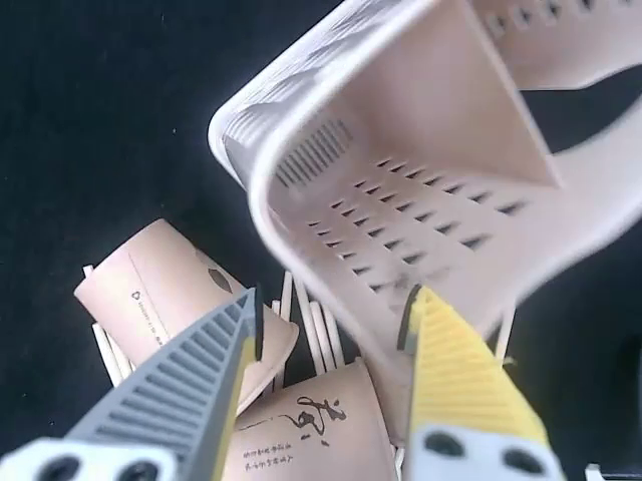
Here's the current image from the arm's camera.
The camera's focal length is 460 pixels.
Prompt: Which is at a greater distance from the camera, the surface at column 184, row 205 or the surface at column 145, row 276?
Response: Of the surface at column 184, row 205 and the surface at column 145, row 276, the more remote from the camera is the surface at column 184, row 205.

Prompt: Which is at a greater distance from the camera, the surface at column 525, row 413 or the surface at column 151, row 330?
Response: Of the surface at column 525, row 413 and the surface at column 151, row 330, the more remote from the camera is the surface at column 151, row 330.

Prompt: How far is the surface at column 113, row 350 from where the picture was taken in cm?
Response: Measured from the camera, the surface at column 113, row 350 is 24.8 cm away.

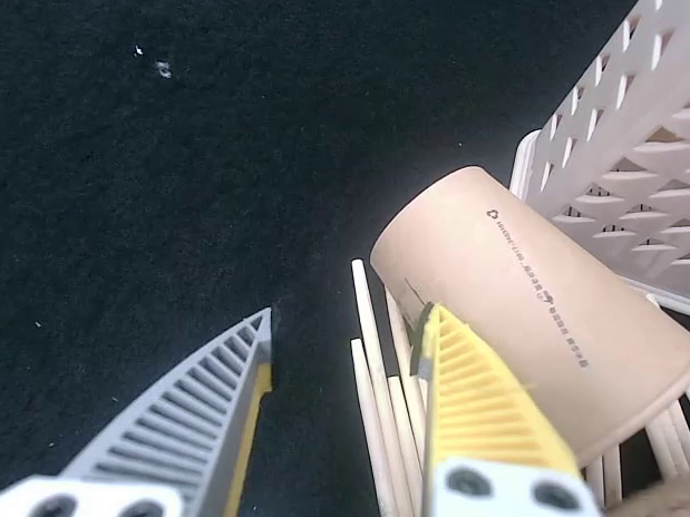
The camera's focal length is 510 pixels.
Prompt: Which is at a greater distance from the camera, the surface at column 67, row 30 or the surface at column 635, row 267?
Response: Of the surface at column 67, row 30 and the surface at column 635, row 267, the more remote from the camera is the surface at column 67, row 30.

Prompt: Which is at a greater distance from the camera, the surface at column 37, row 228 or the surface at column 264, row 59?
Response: Of the surface at column 37, row 228 and the surface at column 264, row 59, the more remote from the camera is the surface at column 264, row 59.

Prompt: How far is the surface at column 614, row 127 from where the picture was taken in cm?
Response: Measured from the camera, the surface at column 614, row 127 is 15.5 cm away.

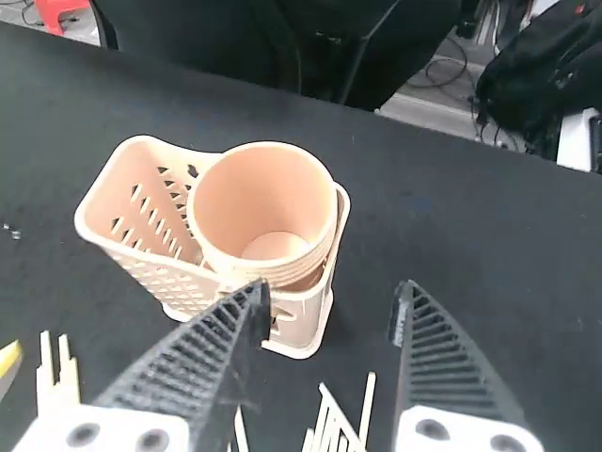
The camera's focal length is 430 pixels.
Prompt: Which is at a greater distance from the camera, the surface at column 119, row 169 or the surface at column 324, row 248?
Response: Of the surface at column 119, row 169 and the surface at column 324, row 248, the more remote from the camera is the surface at column 119, row 169.

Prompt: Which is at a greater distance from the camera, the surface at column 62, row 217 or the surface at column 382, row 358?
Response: Of the surface at column 62, row 217 and the surface at column 382, row 358, the more remote from the camera is the surface at column 62, row 217.

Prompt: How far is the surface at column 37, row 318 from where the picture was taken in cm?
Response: Measured from the camera, the surface at column 37, row 318 is 37.1 cm away.

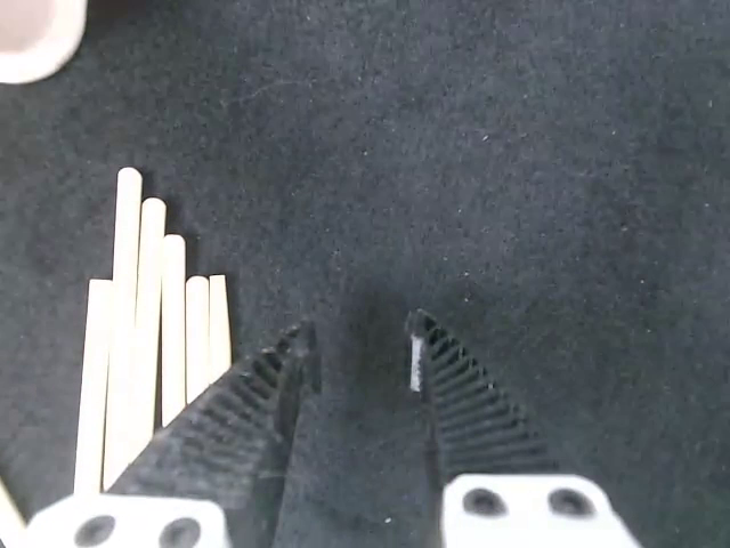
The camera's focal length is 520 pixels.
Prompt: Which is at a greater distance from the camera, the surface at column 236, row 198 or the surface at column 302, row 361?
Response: Of the surface at column 236, row 198 and the surface at column 302, row 361, the more remote from the camera is the surface at column 236, row 198.

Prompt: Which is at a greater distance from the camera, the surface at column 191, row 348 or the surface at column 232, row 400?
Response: Of the surface at column 191, row 348 and the surface at column 232, row 400, the more remote from the camera is the surface at column 191, row 348.

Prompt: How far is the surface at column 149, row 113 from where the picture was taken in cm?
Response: Measured from the camera, the surface at column 149, row 113 is 14.3 cm away.

